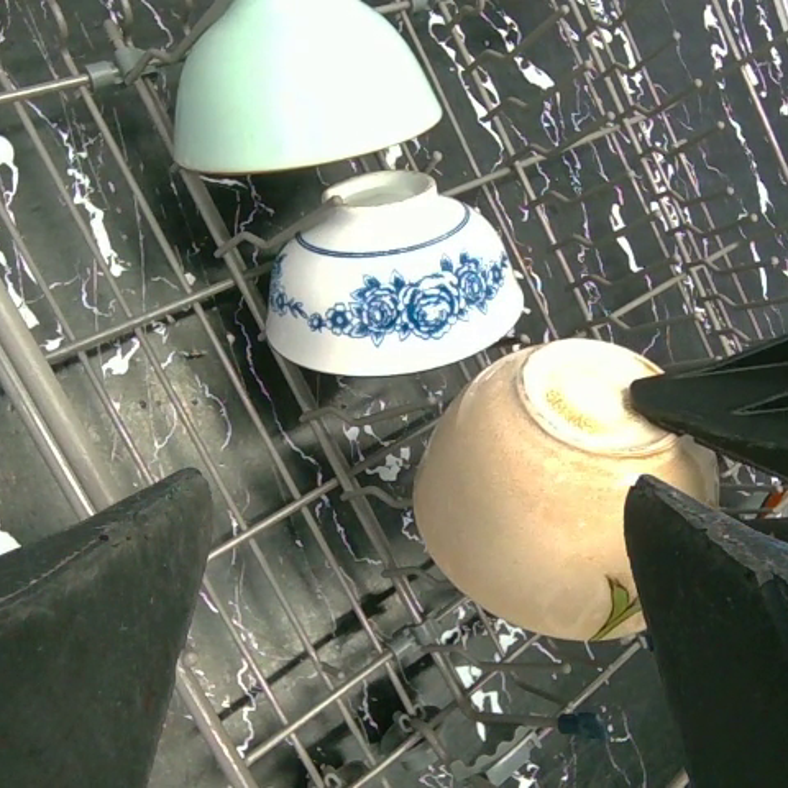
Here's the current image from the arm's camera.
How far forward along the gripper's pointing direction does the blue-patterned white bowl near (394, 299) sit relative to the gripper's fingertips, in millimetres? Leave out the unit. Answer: 123
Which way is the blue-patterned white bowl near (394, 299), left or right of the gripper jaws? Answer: left
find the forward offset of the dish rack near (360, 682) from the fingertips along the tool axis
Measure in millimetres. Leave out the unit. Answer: 45
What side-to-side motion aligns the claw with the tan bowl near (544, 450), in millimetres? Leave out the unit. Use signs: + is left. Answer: -39
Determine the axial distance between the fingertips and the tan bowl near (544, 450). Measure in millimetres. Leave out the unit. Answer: 50
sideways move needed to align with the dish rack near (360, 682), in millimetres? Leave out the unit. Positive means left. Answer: 33
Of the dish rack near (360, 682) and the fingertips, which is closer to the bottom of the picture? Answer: the dish rack near (360, 682)
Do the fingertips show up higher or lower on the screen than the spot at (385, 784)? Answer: higher
